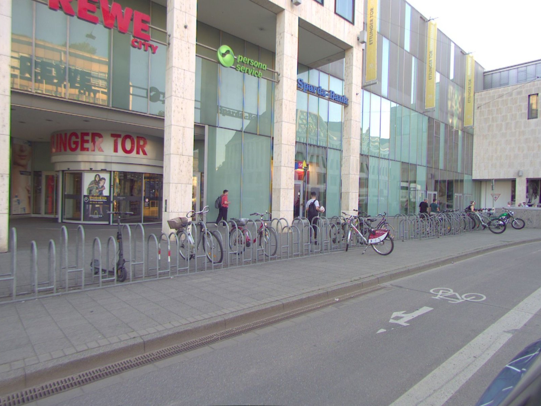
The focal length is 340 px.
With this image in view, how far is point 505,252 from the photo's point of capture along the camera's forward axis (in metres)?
10.5

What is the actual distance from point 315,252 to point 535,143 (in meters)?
39.0

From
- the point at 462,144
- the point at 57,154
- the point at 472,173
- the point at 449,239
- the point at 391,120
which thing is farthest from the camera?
the point at 472,173

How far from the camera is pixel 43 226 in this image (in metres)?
12.8

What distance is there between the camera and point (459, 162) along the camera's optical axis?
4199 cm

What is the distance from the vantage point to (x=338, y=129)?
2237 centimetres

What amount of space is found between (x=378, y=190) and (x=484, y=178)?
24226 millimetres

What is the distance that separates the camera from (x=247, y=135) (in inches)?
672

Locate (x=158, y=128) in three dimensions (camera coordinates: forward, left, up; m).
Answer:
(14.42, 4.97, 3.17)

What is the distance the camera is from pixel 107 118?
12.7 meters

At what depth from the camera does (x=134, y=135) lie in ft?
49.1

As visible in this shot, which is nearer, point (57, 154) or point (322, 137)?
point (57, 154)

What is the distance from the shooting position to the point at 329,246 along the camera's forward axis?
1091 cm

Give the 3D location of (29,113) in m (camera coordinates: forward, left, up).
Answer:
(11.70, 8.87, 3.18)

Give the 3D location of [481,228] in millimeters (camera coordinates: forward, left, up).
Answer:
(18565, -11096, -1304)

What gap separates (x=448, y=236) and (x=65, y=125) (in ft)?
55.0

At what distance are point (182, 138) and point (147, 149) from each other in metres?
5.40

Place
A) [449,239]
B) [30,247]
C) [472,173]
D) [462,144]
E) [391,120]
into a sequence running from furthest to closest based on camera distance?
[472,173]
[462,144]
[391,120]
[449,239]
[30,247]

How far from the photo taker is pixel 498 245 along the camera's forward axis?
38.1 ft

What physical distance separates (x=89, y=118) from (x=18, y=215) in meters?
8.97

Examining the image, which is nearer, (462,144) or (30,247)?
(30,247)

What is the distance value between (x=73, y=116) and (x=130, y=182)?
685 cm
